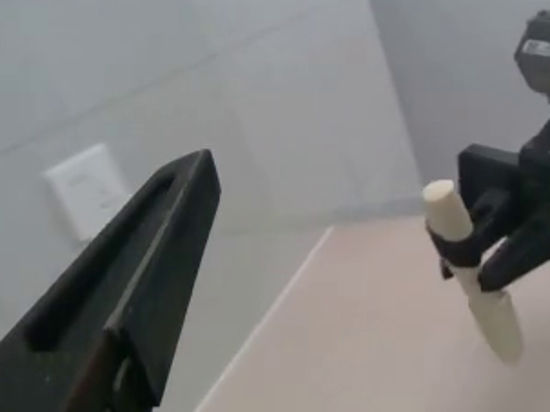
Q1. Give me the range from the camera to the spot at pixel (x=77, y=387). Give it in millimeters.
A1. 80

Q2. Range to the spot at pixel (x=316, y=300) in millimeters?
A2. 986

Q3. Say whether the spot at pixel (x=271, y=340) sits closer to the lens than the spot at pixel (x=66, y=363) does. (Y/N)
A3. N

Q4. What's the depth of the spot at pixel (x=385, y=294) in this frame in millimeters?
A4. 935

Q5. Find the depth of the spot at pixel (x=173, y=253). Give it in millimeters.
A5. 110

